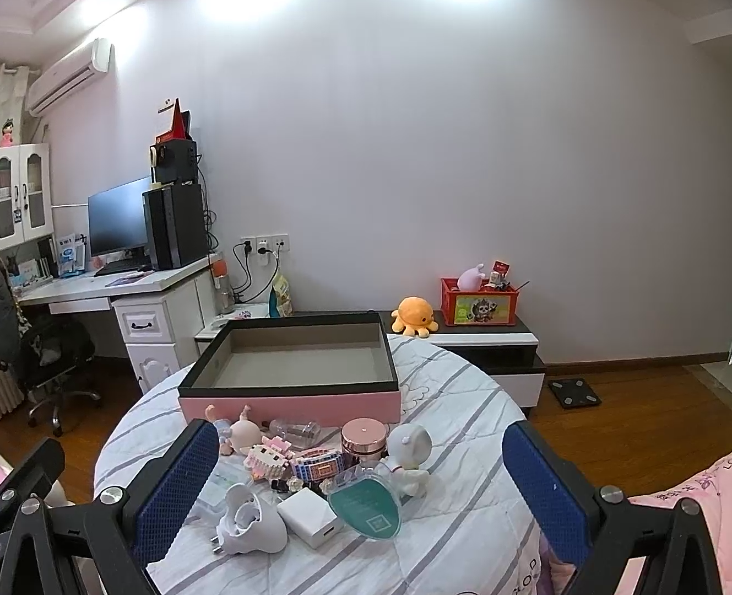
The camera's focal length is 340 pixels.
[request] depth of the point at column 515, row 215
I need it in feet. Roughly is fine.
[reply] 5
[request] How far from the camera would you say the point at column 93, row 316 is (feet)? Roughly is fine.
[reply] 6
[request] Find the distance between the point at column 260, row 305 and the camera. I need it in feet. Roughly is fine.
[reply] 5
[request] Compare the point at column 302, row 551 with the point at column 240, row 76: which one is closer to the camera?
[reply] point at column 302, row 551
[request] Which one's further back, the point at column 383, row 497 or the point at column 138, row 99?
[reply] point at column 138, row 99
